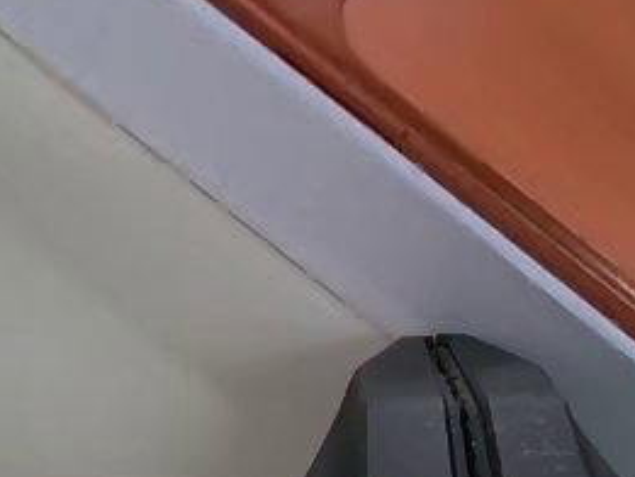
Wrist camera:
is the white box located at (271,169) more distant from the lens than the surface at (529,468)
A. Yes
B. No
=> A.
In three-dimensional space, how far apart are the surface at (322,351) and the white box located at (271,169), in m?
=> 0.020 m
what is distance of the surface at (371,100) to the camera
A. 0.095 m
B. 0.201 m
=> A.
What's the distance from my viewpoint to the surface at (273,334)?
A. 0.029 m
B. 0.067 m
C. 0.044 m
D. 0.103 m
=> D.
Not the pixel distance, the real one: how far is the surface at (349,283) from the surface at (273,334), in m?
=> 0.010 m
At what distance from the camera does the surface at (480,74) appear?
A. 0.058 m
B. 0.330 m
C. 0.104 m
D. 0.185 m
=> C.
